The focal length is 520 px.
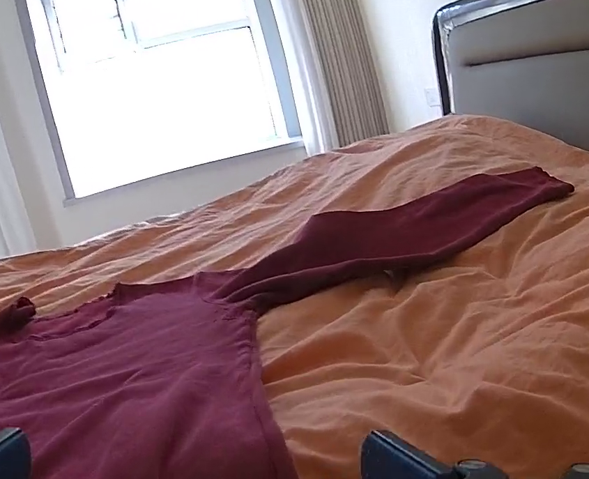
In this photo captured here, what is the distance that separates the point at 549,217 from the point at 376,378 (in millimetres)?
298

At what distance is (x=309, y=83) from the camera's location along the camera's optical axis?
111.12 inches

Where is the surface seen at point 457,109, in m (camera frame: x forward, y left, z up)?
(1.808, -0.610, 0.483)

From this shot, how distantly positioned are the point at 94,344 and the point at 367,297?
271 millimetres

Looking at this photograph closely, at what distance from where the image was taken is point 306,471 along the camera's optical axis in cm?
22.8

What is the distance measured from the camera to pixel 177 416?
28.8 centimetres

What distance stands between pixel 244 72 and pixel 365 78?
1.058m

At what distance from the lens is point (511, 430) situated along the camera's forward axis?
0.239 m

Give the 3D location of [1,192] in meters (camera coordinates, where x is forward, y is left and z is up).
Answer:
(2.535, 1.600, 0.306)

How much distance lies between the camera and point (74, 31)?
3232 millimetres

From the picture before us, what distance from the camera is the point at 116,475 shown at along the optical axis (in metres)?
0.223

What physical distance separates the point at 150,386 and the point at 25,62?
9.302ft

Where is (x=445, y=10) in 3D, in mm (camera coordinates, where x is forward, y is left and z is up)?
(1773, -596, 870)

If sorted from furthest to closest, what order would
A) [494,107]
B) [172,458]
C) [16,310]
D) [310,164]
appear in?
[494,107], [310,164], [16,310], [172,458]

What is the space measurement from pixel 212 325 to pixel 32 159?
265.4 centimetres

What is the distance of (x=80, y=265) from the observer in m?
0.794

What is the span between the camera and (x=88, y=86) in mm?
3280

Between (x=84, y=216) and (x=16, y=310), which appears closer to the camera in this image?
(x=16, y=310)

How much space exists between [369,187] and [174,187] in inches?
90.46

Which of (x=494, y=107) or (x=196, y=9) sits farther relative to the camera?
(x=196, y=9)

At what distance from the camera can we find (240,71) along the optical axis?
11.676 ft

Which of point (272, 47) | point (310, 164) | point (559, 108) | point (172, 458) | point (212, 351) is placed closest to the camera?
point (172, 458)
